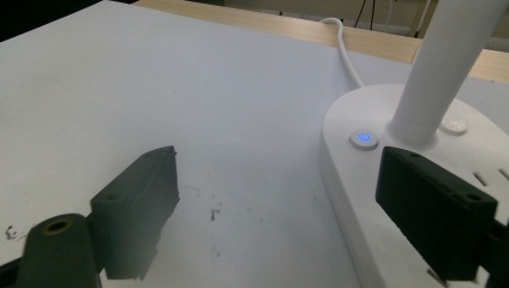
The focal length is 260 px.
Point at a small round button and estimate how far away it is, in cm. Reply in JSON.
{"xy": [363, 138], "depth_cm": 14.8}
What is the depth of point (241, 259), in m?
0.140
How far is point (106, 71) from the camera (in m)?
0.298
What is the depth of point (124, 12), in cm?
42.8
